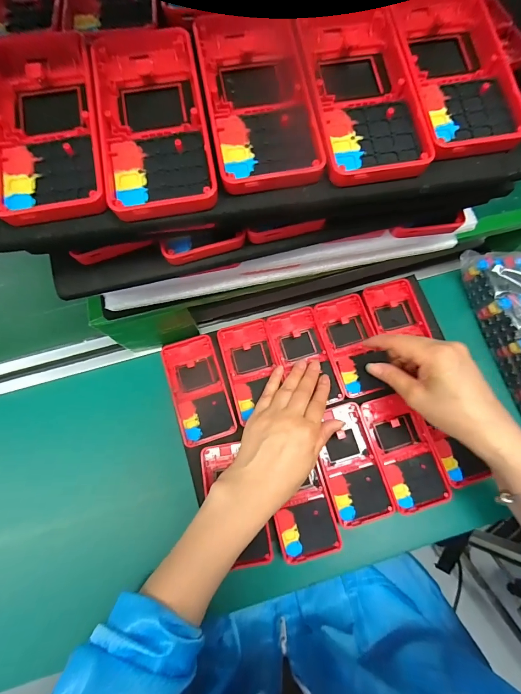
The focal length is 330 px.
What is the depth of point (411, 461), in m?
0.35
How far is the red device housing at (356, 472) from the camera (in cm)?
36.3
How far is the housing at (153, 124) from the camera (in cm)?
19.9
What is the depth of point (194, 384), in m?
0.38
